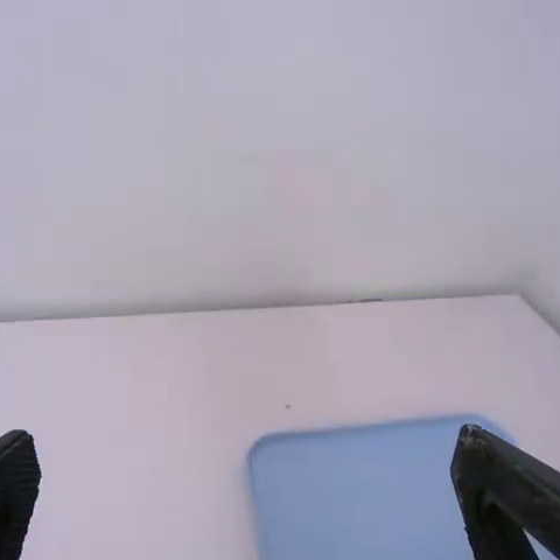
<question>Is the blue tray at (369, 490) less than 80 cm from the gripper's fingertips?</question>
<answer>yes</answer>
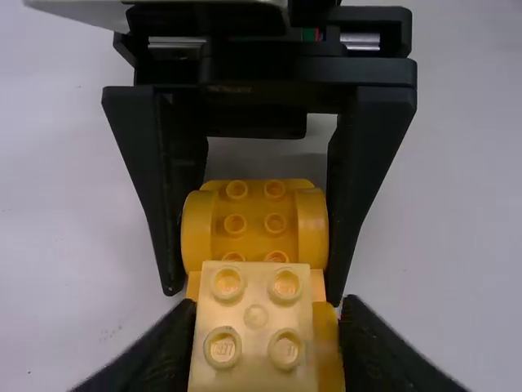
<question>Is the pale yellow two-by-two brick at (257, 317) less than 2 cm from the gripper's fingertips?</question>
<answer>yes</answer>
